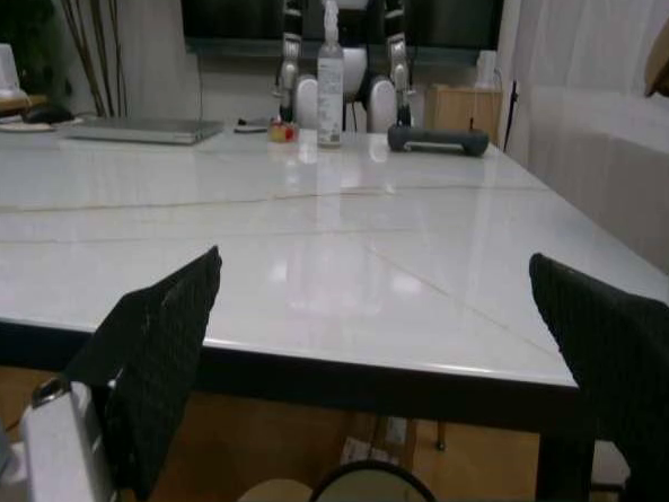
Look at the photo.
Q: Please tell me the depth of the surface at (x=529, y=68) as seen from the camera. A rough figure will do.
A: ~177 cm
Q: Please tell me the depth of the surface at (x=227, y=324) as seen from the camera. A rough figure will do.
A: ~26 cm
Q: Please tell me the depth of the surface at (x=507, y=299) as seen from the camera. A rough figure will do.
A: ~30 cm
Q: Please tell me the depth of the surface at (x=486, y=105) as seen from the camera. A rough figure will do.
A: ~206 cm
